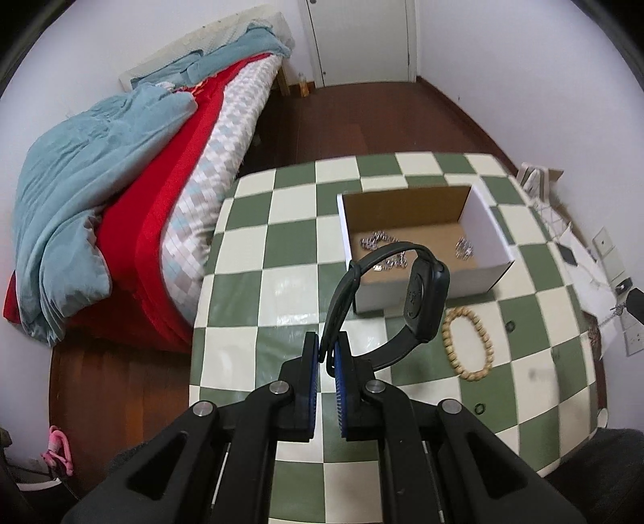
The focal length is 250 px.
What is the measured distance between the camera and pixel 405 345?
118 millimetres

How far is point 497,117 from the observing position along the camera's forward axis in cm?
86.5

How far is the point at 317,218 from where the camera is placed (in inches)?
13.99

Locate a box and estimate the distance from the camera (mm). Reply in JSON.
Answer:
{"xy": [489, 232], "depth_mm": 240}

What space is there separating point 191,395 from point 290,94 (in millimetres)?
2290

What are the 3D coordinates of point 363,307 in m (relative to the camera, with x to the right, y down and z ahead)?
(0.043, 0.037, 0.264)

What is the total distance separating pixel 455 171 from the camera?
14.72 inches

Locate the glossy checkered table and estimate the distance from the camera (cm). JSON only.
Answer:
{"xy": [289, 290], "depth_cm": 30.4}

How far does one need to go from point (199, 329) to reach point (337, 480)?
0.820ft

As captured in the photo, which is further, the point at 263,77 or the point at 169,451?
the point at 263,77

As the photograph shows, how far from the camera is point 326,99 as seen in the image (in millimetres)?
1564

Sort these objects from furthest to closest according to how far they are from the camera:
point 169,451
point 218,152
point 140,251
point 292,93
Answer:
1. point 292,93
2. point 218,152
3. point 140,251
4. point 169,451

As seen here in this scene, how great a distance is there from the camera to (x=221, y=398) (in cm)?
24.5

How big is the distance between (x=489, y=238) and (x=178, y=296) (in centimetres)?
46.4

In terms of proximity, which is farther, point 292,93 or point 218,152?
point 292,93

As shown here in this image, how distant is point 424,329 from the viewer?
107 millimetres

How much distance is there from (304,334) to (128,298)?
373 mm

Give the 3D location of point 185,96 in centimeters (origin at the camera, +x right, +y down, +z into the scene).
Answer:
(-47.0, -59.8, 57.6)

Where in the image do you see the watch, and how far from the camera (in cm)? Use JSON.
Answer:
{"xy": [422, 300], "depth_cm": 10.4}

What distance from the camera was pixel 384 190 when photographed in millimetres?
272
